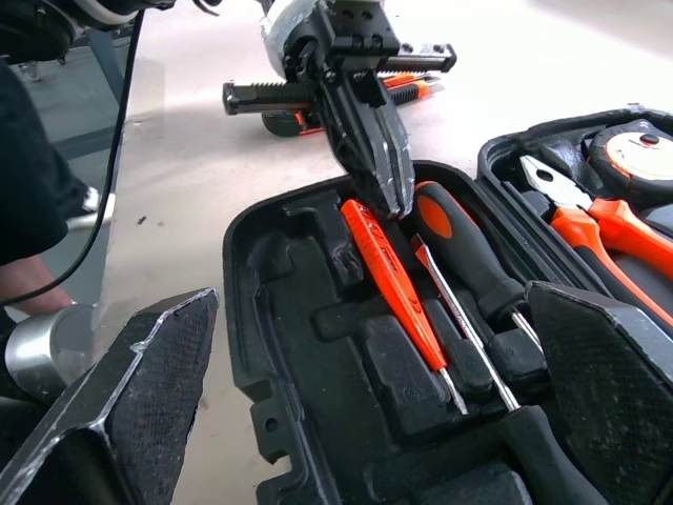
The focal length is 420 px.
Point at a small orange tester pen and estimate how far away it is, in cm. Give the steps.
Location: (398, 290)
Edges: (348, 200), (465, 413)
Size in the image = √((465 - 348)² + (413 - 200)²) = 243 px
True size ≈ 11.8 cm
Distance = focal length · true size / size in the image = 420 · 11.8 / 243 = 20.4 cm
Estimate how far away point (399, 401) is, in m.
0.16
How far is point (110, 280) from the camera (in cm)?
23.7
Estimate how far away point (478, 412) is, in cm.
15.9
